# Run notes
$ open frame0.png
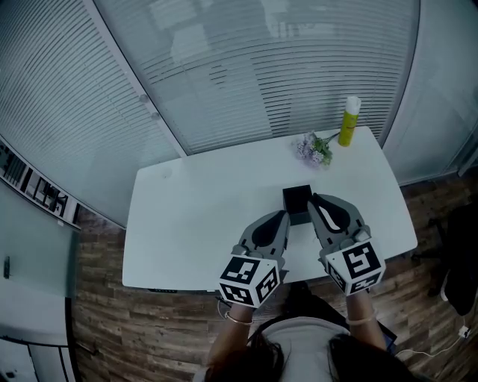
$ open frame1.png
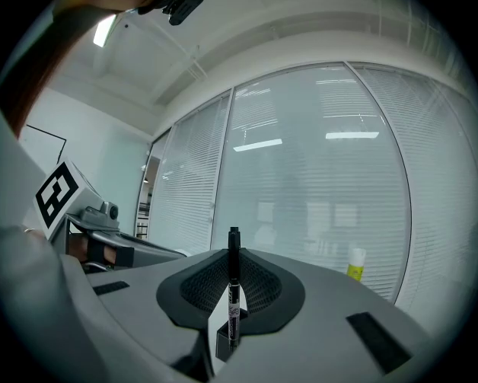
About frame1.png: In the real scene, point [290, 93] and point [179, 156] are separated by 116.8 cm, point to point.
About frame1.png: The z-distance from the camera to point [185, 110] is 135.6 cm.
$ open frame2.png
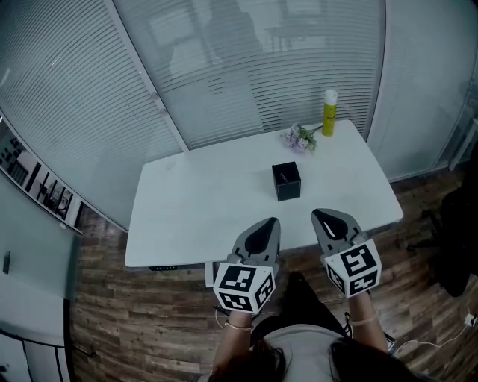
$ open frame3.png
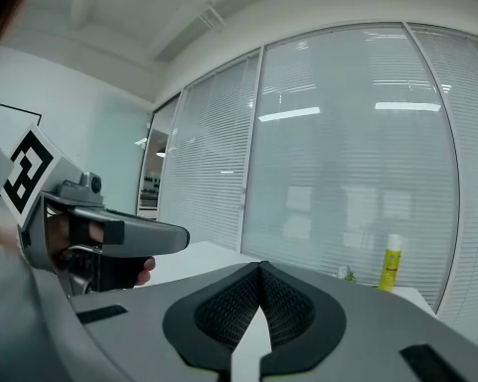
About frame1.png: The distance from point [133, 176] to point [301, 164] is 249.3 cm.
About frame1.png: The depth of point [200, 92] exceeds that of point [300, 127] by 73.4 cm.
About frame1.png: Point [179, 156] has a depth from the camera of 112.6 cm.
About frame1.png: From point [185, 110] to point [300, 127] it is 158.2 cm.
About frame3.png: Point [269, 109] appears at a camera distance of 84.1 cm.
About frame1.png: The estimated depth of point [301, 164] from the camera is 52.8 cm.
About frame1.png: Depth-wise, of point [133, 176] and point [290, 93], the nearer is point [290, 93].
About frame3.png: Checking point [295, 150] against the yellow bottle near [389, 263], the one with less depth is the yellow bottle near [389, 263].
